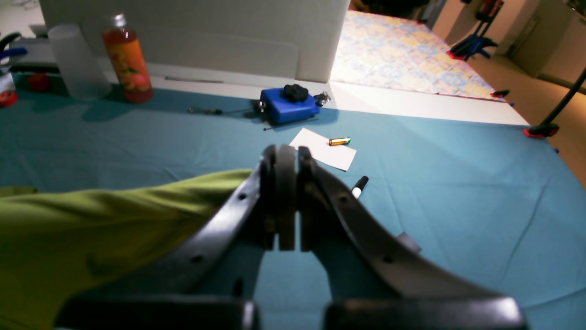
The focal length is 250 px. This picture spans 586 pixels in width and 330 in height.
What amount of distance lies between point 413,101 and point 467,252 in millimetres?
481

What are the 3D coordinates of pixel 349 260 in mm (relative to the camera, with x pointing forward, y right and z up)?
(65, 14, -25)

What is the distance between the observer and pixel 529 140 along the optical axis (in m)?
0.729

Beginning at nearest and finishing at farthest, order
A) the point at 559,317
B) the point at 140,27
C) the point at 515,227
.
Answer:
the point at 559,317
the point at 515,227
the point at 140,27

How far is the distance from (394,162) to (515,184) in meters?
0.298

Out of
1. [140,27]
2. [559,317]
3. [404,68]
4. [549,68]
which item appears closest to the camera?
[559,317]

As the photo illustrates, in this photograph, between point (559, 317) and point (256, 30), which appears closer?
point (559, 317)

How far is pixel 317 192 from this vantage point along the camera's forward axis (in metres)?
0.087

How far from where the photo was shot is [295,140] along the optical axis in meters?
0.566

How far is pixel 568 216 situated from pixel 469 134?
0.905 feet

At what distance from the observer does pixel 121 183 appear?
0.429 m

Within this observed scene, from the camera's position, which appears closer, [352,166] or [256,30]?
[352,166]

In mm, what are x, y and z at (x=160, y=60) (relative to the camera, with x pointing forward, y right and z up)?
(691, -367, 291)

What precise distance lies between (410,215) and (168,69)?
2.298ft

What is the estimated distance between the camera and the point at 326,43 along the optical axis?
0.699 metres

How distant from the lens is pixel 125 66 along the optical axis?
1.668 ft

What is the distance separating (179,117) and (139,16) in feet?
0.966

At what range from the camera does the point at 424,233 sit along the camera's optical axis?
459 millimetres

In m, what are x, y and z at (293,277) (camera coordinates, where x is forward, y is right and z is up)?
(0.375, -0.001, -0.167)

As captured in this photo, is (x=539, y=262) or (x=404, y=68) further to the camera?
(x=404, y=68)

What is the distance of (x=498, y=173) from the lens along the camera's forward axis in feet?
1.979

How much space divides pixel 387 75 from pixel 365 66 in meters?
0.084

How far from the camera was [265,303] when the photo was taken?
34.6cm
